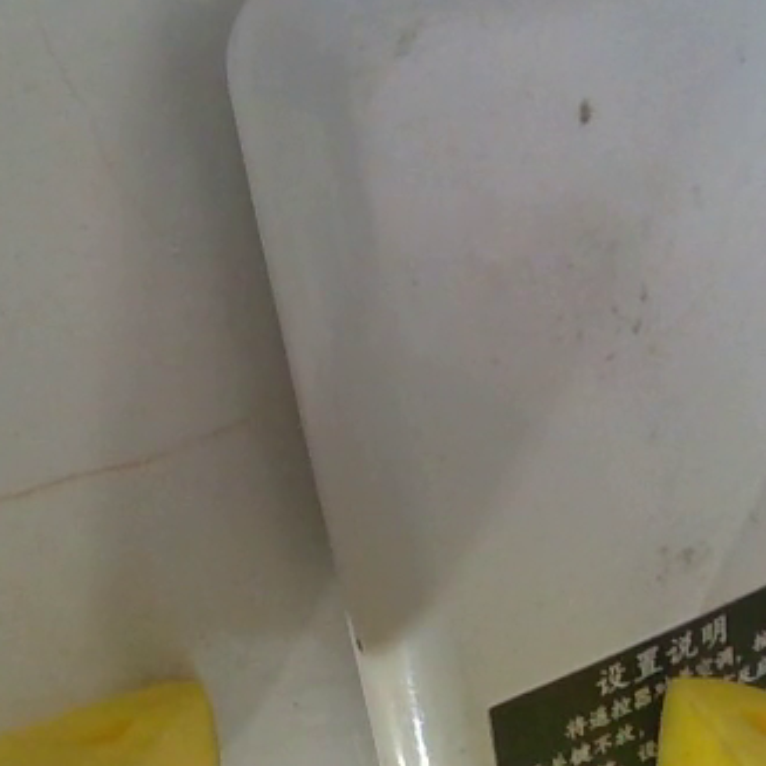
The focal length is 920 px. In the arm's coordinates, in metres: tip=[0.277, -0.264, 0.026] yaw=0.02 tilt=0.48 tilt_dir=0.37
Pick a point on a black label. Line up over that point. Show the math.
Black label: pixel (572, 741)
Going straight down, the gripper lands at: (435, 725)
Error right in the image ≈ 0.009 m
Error up in the image ≈ 0.002 m
Image right, in the arm's axes = (cos(yaw), sin(yaw)) = (cos(0.02), sin(0.02)) = (1.000, 0.020)
Image up, in the arm's axes = (-sin(yaw), cos(yaw)) = (-0.020, 1.000)
Move = error right · image right + error up · image up = 0.009 · (1.000, 0.020) + 0.002 · (-0.020, 1.000) = (0.009, 0.002) m
Target = tip + move = (0.277, -0.264) + (0.009, 0.002) = (0.286, -0.262) m
Distance to move = √(0.009² + 0.002²) = 0.009 m
Lined up before the move (within 0.02 m)? 0.009 < 0.02, so yes
